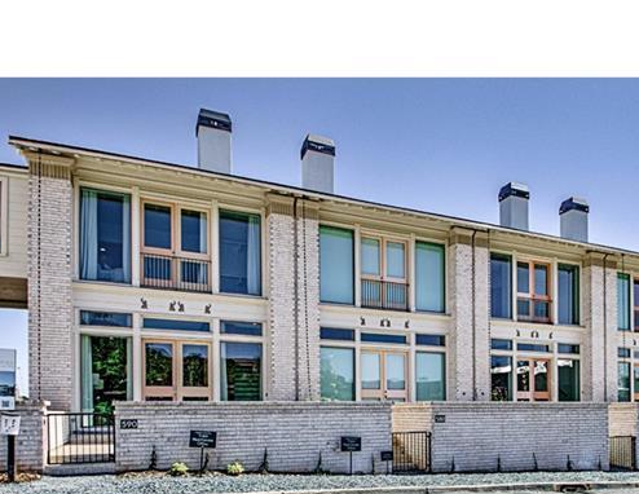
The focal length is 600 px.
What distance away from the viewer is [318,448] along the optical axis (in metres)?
11.7

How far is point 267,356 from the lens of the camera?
14.6 meters

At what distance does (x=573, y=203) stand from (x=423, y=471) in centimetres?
1288

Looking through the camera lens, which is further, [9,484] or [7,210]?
[7,210]

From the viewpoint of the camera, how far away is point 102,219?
13784 millimetres

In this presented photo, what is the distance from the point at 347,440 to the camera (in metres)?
11.8

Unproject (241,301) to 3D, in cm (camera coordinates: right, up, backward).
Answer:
(-190, -135, -1463)

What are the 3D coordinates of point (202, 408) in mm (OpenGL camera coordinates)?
(-2184, -3010, -11056)

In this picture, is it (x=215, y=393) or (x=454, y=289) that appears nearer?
(x=215, y=393)

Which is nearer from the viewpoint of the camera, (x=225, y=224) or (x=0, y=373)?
(x=0, y=373)

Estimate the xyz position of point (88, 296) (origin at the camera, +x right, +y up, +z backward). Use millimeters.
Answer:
(-4964, -1093, -13137)

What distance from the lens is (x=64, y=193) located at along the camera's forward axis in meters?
13.0

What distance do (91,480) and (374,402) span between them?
5.56 meters

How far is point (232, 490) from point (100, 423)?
4.04 meters

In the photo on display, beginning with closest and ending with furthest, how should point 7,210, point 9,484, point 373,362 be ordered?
point 9,484 → point 7,210 → point 373,362

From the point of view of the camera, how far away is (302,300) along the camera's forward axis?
14904 mm

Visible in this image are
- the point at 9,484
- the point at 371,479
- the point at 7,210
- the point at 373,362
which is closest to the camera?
the point at 9,484

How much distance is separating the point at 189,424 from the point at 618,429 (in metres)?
11.1

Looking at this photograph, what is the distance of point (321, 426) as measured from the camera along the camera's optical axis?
38.6 feet

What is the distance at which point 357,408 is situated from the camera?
12199mm

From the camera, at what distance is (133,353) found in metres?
13.4

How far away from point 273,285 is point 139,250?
3.20m

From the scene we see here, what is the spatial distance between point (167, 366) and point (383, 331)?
580cm
